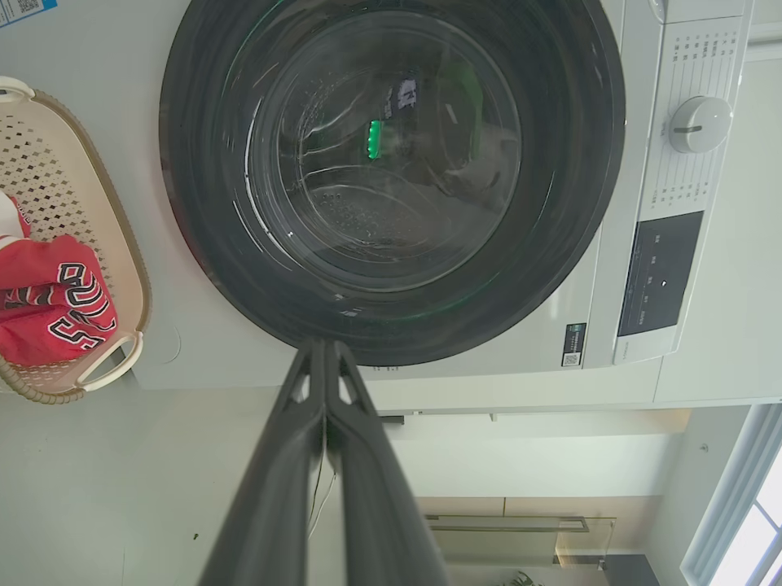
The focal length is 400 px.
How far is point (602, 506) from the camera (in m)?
3.044
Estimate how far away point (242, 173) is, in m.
0.421
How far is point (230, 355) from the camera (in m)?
0.543
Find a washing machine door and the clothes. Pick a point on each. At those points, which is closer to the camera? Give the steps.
Washing machine door: at (390, 180), depth ~ 44.5 cm
Clothes: at (28, 293), depth ~ 34.5 cm
Depths: 34.5 < 44.5
Answer: clothes
